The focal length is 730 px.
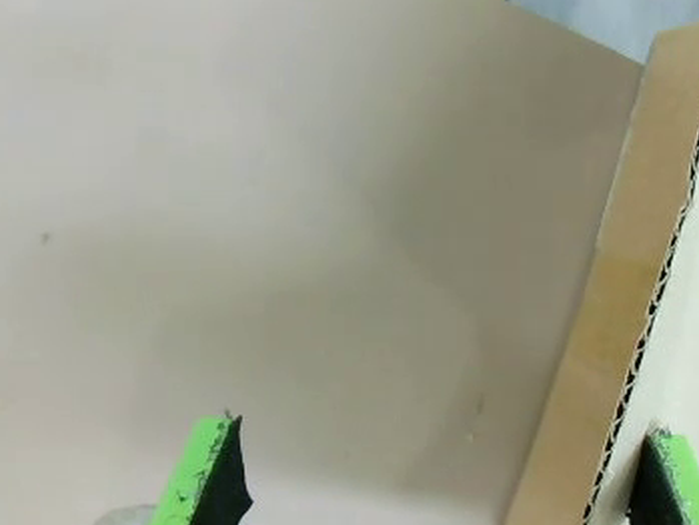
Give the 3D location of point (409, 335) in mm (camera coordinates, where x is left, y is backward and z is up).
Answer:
(-25, -298, -30)

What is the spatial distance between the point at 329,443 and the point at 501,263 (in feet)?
0.345

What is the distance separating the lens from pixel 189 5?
0.854 feet

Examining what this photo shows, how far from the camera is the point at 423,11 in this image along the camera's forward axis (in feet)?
0.932

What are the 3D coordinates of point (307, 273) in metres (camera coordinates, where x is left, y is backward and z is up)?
(0.017, -0.285, -0.004)

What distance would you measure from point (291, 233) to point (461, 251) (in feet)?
0.236

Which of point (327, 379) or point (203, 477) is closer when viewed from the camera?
point (203, 477)

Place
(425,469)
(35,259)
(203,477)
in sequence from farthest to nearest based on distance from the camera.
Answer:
1. (425,469)
2. (35,259)
3. (203,477)

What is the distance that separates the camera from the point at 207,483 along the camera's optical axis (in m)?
0.115

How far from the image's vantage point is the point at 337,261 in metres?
0.287

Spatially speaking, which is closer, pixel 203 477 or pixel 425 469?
pixel 203 477

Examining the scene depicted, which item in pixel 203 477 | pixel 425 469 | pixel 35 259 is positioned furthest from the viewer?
pixel 425 469

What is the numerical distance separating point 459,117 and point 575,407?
0.133 m

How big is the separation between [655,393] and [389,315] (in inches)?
6.66

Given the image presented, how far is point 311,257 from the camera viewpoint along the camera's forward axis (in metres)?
0.284

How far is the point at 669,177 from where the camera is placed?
27.7 cm

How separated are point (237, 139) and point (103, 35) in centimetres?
6.6

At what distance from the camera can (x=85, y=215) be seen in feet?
0.853

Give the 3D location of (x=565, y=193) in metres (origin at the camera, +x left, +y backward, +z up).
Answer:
(-0.095, -0.310, 0.031)

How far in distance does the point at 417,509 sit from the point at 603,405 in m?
0.094

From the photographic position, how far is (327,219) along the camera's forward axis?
0.284 metres

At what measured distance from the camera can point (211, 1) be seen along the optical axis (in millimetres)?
262

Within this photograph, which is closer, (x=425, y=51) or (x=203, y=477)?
(x=203, y=477)
